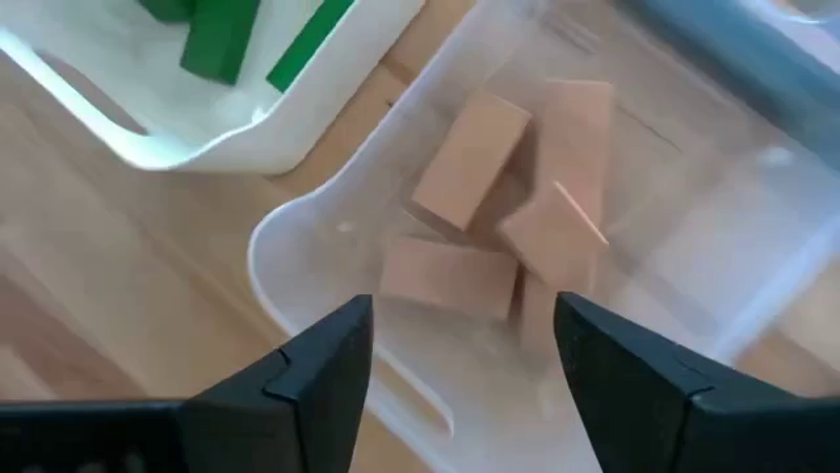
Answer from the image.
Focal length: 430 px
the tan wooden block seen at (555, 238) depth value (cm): 16.0
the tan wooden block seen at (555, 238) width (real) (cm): 2.9
